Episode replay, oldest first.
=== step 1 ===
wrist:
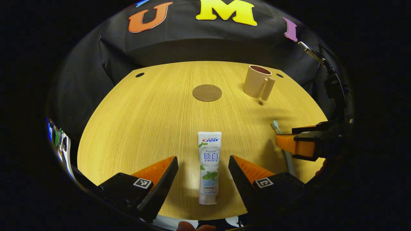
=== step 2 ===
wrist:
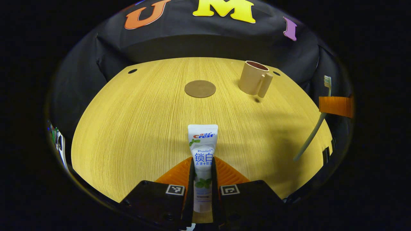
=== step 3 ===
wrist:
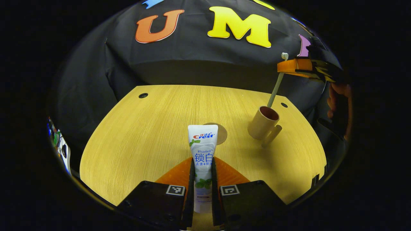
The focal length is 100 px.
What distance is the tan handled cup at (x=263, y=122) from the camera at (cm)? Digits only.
23.3
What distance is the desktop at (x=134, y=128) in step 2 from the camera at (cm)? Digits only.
17.3
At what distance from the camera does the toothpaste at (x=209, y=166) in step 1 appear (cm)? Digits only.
13.5
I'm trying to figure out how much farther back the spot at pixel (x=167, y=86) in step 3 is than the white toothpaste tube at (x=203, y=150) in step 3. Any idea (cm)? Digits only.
35.6
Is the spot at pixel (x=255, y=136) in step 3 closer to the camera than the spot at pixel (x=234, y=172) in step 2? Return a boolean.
false
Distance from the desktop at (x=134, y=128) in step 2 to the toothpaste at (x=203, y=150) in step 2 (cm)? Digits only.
15.1
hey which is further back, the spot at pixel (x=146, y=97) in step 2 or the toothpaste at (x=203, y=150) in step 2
spot at pixel (x=146, y=97) in step 2
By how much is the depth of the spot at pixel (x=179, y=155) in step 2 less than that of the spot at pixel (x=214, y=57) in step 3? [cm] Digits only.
26.0
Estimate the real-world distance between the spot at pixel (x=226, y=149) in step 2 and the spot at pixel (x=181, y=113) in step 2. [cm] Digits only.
11.8
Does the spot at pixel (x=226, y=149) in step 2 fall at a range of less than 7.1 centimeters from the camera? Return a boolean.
false
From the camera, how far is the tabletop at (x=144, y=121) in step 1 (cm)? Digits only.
21.2
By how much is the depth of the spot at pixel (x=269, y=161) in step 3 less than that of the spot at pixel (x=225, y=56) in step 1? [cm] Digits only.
24.9
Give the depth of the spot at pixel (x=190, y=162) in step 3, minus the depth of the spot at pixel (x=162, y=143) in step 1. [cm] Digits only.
-5.8
